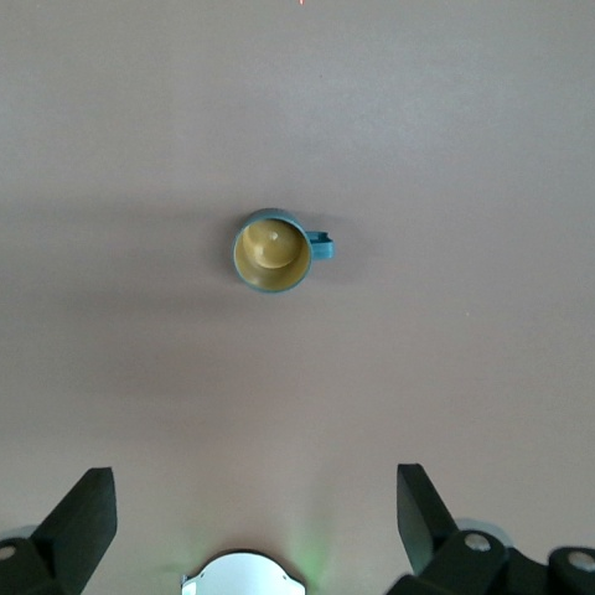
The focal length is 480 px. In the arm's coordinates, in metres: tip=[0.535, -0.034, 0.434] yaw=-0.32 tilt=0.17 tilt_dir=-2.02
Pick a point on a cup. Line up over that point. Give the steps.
Cup: at (275, 253)
Going straight down, the gripper lands at: (282, 248)
Error right in the picture ≈ -0.008 m
Error up in the picture ≈ -0.006 m
Picture right, in the arm's axes = (cos(yaw), sin(yaw)) = (cos(-0.32), sin(-0.32)) = (0.949, -0.315)
Picture up, in the arm's axes = (-sin(yaw), cos(yaw)) = (0.315, 0.949)
Move = error right * picture right + error up * picture up = -0.008 * (0.949, -0.315) + (-0.006) * (0.315, 0.949) = (-0.009, -0.003) m
Target = tip + move = (0.535, -0.034) + (-0.009, -0.003) = (0.526, -0.037) m
Length of the move = sqrt((-0.009)^2 + (-0.003)^2) = 0.009 m
Lined up to begin with (within 0.02 m)? 0.009 < 0.02, so yes
